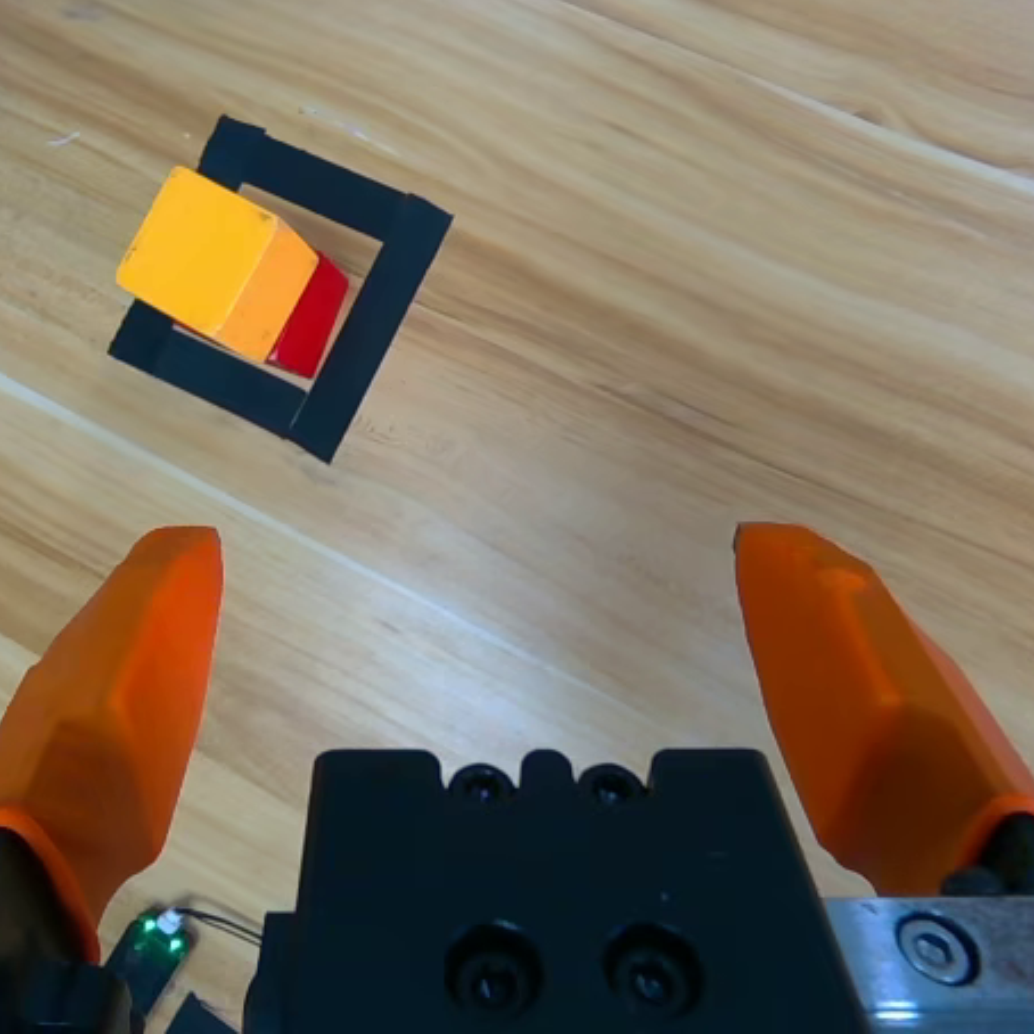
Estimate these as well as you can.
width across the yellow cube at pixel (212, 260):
49 mm
